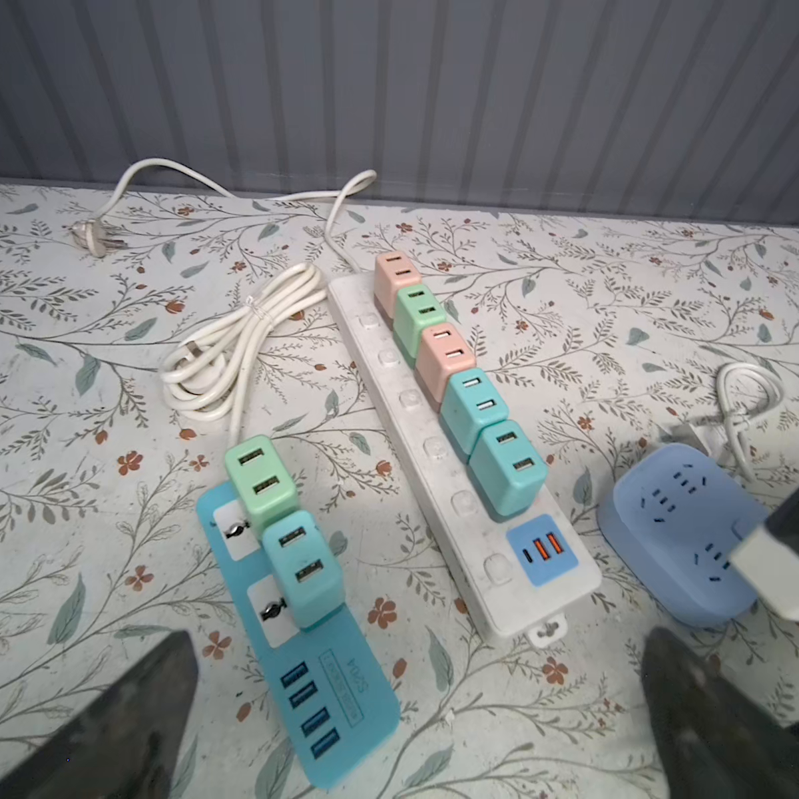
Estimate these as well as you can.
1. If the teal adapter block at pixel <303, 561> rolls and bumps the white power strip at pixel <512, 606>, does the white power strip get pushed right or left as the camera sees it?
right
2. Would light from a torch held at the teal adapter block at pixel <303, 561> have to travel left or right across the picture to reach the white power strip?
right
